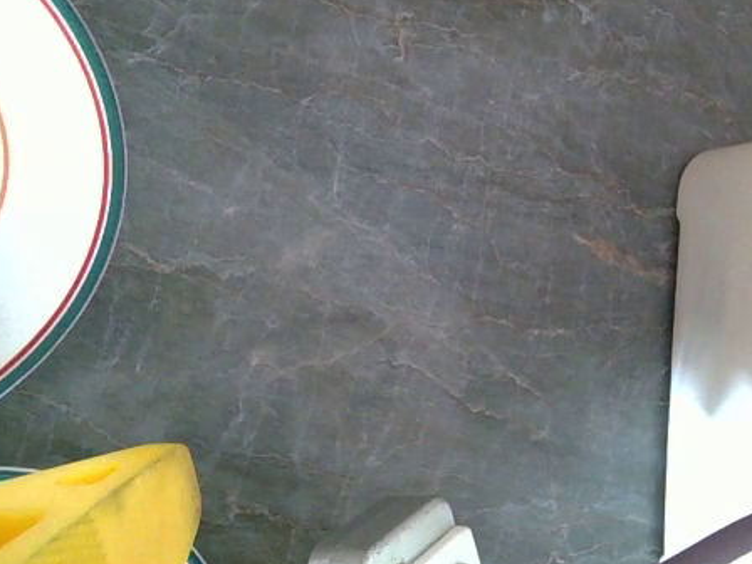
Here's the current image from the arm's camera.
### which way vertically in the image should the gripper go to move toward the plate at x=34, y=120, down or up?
up

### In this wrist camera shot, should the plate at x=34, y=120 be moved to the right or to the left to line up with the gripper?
right

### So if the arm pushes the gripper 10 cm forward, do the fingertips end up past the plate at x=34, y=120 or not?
No.

